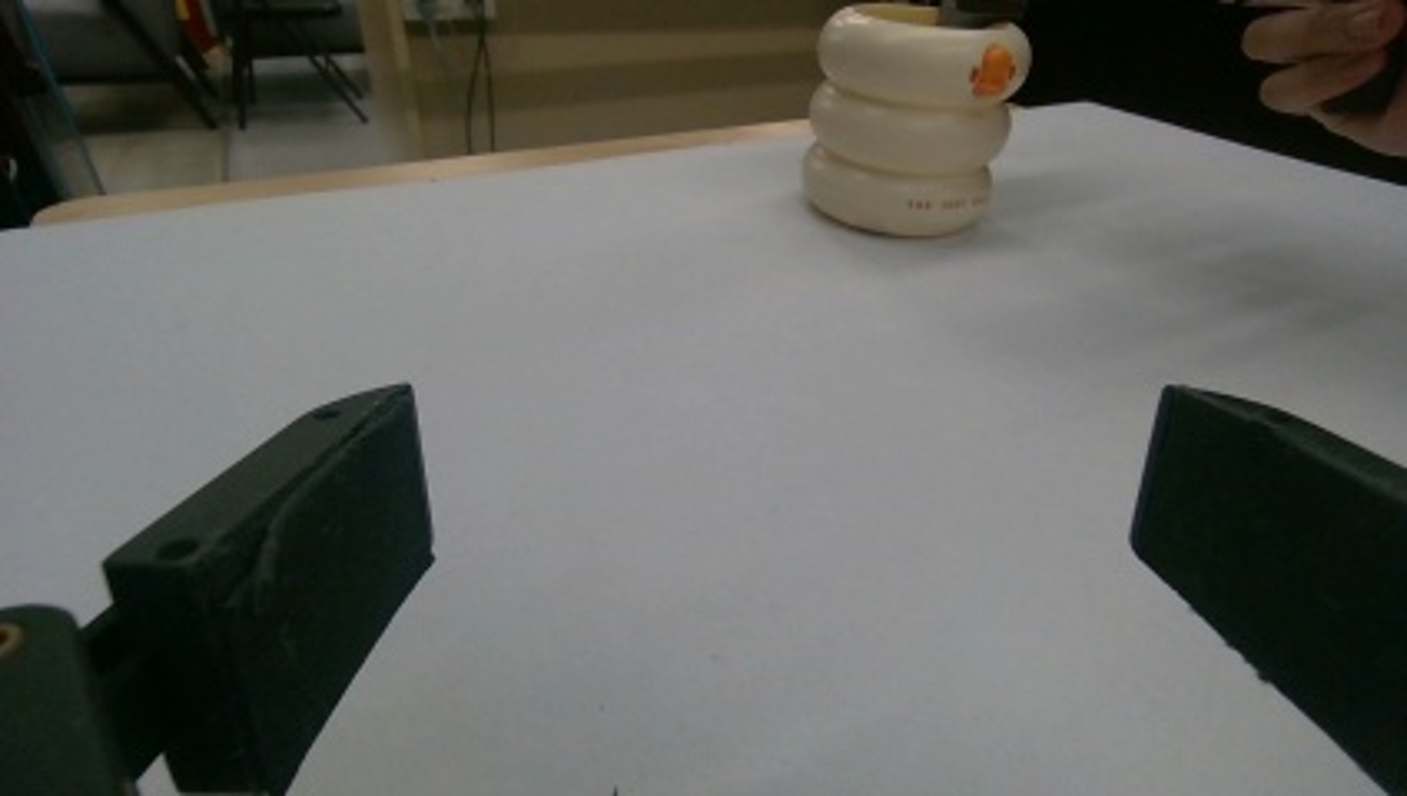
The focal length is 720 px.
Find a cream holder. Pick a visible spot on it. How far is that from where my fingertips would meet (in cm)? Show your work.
Where the fingertips would meet: pixel (768, 411), depth ≈ 11.2 cm
Cream holder: pixel (910, 117), depth ≈ 33.9 cm
Ahead = object depth - fingertip depth = 33.9 - 11.2 = 22.7 cm
Right of the fingertips ≈ 8.8 cm
Down from the fingertips ≈ -13.5 cm
Distance = sqrt(ahead^2 + right^2 + down^2) = sqrt(22.7^2 + 8.8^2 + (-13.5)^2) = 27.8 cm
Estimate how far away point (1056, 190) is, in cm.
45.5
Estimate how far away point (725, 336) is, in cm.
28.4
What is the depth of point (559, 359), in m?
0.264
